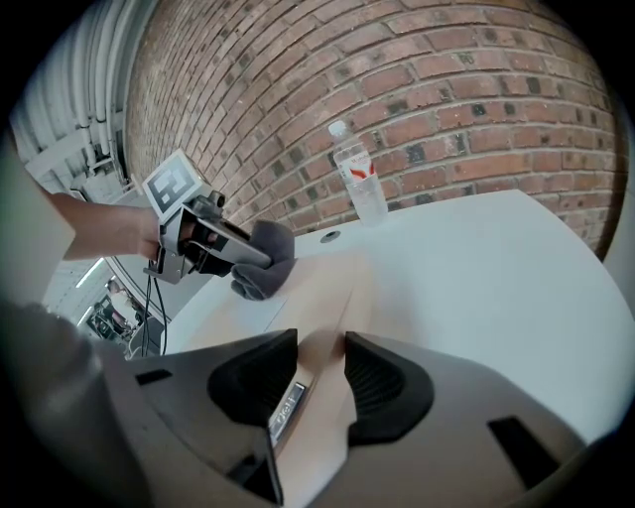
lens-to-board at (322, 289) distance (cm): 13.4
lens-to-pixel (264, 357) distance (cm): 6.5
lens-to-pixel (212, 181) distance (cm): 54.6
